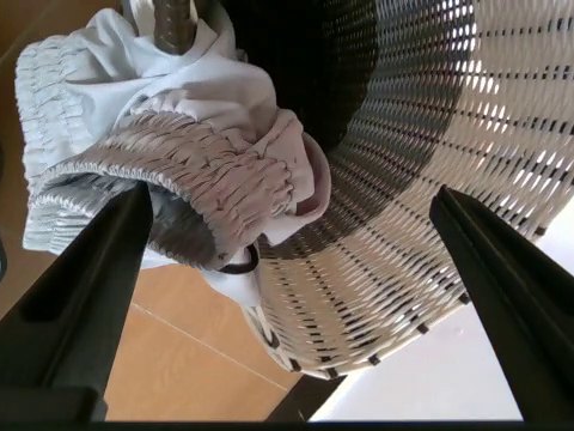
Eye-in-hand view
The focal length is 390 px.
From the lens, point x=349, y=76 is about 51.0 centimetres away.
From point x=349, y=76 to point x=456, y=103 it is 16.1 centimetres.
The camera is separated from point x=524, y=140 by 34.0 centimetres.
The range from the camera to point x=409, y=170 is 42.1 centimetres.
